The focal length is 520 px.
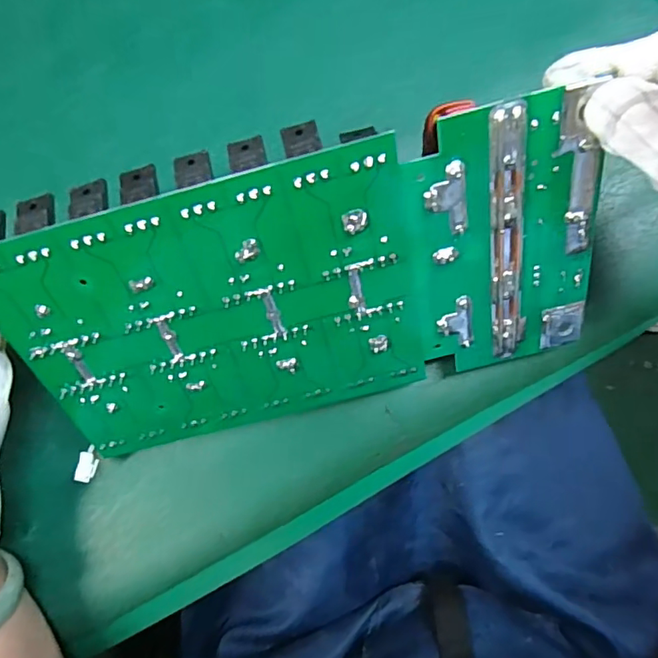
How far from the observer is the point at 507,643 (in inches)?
13.82

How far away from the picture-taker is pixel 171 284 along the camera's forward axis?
22.9 centimetres

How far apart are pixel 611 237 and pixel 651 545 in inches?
10.22

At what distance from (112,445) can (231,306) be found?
0.111 m

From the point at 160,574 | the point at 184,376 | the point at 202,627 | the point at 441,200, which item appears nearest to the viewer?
the point at 441,200

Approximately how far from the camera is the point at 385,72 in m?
0.314

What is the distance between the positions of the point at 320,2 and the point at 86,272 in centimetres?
20.7

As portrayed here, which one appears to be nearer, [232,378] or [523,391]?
[232,378]

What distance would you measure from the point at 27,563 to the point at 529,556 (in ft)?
1.104

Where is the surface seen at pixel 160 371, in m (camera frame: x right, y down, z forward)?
(-0.083, 0.021, 0.255)

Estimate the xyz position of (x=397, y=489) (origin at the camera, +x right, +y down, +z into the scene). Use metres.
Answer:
(0.051, 0.121, 0.384)

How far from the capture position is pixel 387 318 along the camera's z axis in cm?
25.4

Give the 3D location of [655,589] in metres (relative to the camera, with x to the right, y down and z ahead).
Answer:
(0.252, 0.202, 0.394)

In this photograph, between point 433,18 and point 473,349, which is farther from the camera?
point 433,18

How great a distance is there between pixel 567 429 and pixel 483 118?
26.4 cm

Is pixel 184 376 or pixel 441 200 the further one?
pixel 184 376

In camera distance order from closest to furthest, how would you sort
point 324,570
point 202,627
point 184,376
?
point 184,376, point 324,570, point 202,627

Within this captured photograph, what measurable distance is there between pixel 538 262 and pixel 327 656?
313 millimetres

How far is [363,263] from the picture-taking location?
0.235 meters

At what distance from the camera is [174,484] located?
0.306 metres

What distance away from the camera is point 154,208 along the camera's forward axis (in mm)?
210

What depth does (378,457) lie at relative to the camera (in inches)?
11.99

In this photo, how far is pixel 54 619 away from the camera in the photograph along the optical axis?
297mm
